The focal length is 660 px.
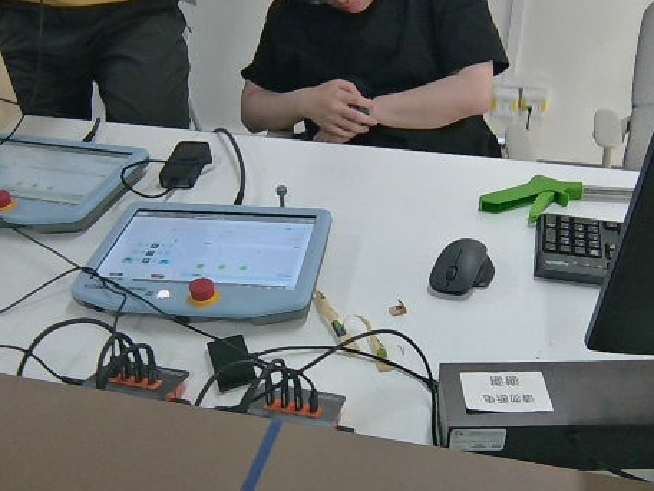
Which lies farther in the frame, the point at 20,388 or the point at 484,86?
the point at 484,86

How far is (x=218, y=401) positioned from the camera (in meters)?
0.703

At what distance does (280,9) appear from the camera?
1.419 metres

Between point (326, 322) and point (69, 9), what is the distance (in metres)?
1.058

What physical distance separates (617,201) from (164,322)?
67.4 centimetres

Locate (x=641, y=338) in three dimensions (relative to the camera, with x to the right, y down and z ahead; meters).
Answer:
(0.261, 0.077, 0.531)

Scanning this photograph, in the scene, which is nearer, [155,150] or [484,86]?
[155,150]

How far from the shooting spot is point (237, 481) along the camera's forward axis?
0.503 meters

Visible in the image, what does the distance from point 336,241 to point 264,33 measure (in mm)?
710

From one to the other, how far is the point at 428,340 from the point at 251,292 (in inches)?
8.61

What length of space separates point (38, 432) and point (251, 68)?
1.109 metres

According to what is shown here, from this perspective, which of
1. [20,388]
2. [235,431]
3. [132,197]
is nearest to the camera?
[235,431]

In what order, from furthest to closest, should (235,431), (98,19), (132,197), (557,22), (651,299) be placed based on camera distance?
1. (557,22)
2. (98,19)
3. (132,197)
4. (235,431)
5. (651,299)

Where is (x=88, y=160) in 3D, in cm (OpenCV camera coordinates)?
(-38.1, -13.6, 109.9)

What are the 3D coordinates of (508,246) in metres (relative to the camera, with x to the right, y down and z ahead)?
(0.251, 0.001, 0.905)

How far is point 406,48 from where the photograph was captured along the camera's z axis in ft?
4.390

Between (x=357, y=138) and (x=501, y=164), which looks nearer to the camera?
(x=501, y=164)

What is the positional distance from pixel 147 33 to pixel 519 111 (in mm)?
1314

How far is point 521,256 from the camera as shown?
0.885 metres

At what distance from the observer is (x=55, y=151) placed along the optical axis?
1.128 m

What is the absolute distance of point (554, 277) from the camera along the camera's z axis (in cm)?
83.9

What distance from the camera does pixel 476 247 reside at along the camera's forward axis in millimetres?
846

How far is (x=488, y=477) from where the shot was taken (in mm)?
491
